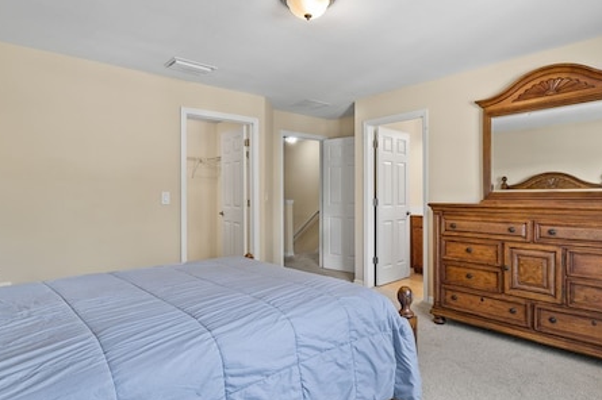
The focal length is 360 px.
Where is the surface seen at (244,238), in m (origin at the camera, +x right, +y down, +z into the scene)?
(-0.71, 0.49, 4.64)

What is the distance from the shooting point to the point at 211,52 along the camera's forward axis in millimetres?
3068

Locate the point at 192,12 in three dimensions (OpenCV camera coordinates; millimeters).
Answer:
(-708, -1233, 2402)

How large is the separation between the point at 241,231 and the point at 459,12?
342 centimetres

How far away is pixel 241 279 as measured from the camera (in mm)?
2061

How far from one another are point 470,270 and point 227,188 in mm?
3330

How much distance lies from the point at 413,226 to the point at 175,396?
4.70 metres

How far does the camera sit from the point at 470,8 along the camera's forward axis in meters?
2.29

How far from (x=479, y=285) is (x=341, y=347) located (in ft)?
6.32

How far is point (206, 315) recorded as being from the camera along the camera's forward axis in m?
1.46

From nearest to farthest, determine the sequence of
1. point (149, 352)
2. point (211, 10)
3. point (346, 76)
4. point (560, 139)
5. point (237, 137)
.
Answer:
point (149, 352), point (211, 10), point (560, 139), point (346, 76), point (237, 137)

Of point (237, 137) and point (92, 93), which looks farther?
point (237, 137)

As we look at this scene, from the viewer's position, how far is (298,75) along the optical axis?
3626 millimetres

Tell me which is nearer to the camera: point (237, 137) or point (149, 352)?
point (149, 352)

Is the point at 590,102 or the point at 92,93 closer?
the point at 590,102

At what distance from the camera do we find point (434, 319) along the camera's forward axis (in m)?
3.33

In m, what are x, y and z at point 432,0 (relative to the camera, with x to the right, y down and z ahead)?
(0.81, -1.23, 2.19)

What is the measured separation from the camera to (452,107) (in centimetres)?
360

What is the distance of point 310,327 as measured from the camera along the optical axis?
1.53 metres

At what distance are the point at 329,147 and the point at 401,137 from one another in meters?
1.23

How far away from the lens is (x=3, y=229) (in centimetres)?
294

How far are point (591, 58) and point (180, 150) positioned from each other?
12.3ft

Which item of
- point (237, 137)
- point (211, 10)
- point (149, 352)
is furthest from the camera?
point (237, 137)
